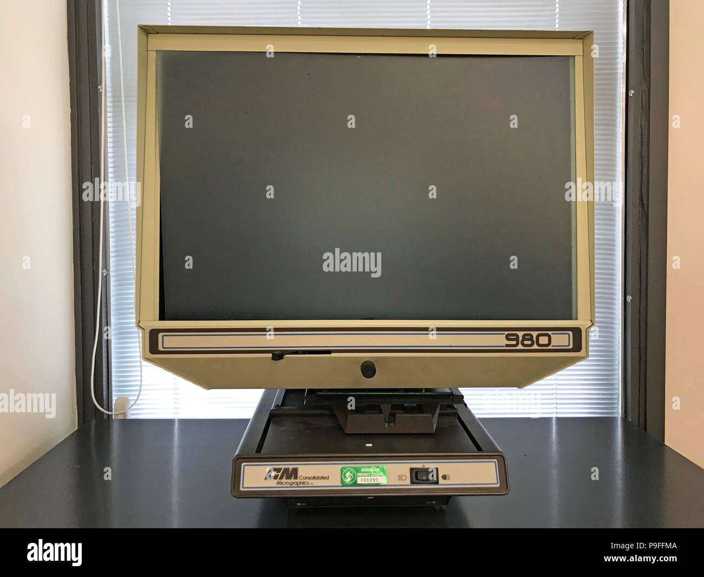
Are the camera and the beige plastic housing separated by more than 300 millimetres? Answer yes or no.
yes
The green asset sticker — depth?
622 millimetres
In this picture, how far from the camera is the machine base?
628 millimetres
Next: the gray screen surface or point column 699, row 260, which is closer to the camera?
the gray screen surface
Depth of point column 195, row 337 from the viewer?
703 millimetres
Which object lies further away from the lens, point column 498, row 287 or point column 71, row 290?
point column 71, row 290
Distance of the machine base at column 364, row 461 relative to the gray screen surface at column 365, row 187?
292 millimetres
